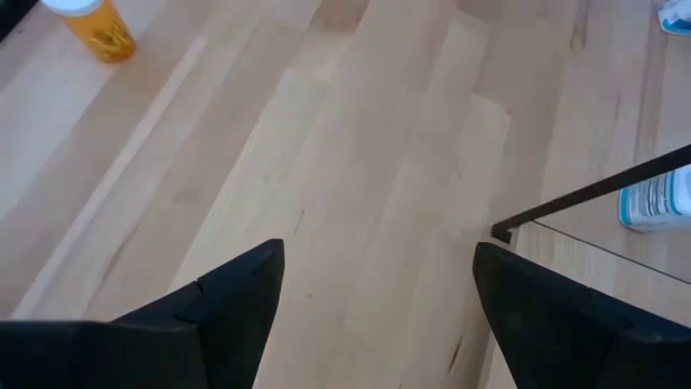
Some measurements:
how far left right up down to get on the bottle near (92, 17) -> Left by 8.6 in and up by 3.8 in
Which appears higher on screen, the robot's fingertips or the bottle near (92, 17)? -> The bottle near (92, 17)
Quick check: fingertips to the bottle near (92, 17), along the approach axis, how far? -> 8.5 in
